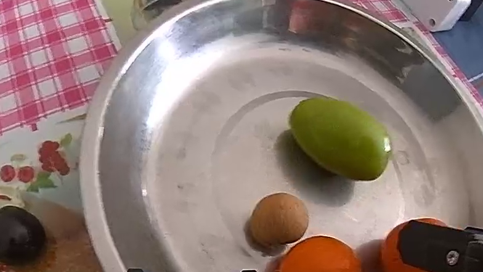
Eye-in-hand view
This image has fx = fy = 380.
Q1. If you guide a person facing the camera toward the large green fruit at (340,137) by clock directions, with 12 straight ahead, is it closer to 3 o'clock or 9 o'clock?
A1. 9 o'clock

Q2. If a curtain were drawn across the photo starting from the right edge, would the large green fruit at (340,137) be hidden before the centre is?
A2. yes

